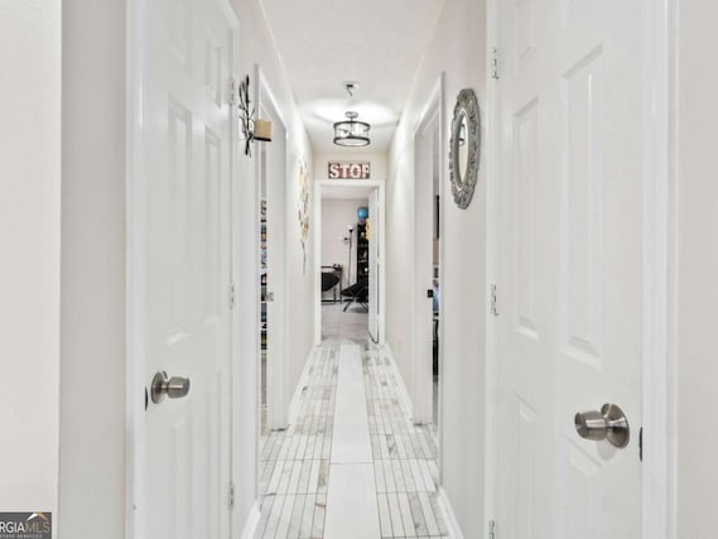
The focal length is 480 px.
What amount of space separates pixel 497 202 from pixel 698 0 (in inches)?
35.8

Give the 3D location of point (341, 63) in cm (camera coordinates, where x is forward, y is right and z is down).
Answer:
(320, -12, -138)

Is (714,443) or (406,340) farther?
(406,340)

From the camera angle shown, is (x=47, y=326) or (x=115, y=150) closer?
(x=47, y=326)

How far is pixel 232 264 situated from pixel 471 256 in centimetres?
94

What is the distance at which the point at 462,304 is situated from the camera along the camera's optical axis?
2.04 m

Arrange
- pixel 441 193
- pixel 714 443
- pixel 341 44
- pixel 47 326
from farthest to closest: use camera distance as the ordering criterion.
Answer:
pixel 341 44 → pixel 441 193 → pixel 47 326 → pixel 714 443

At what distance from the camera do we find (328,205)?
11.5m

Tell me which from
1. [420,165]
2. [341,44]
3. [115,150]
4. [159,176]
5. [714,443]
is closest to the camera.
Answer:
[714,443]

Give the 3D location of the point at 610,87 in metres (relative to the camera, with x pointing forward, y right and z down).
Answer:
(0.85, 0.46, -0.33)

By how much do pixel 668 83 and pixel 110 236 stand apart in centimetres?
96

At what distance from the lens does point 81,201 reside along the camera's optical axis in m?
0.83

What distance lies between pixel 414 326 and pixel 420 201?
94 cm

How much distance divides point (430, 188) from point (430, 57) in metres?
1.02

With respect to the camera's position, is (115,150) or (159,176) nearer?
(115,150)

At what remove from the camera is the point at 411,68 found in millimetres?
3280

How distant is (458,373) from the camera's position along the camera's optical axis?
2105mm

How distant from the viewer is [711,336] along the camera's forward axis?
0.59 meters

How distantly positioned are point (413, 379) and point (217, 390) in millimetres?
2069

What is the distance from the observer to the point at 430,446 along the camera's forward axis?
3085 millimetres

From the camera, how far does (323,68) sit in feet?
10.8

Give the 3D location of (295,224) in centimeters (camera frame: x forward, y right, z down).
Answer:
(400, -52, -38)

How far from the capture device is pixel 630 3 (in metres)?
0.77
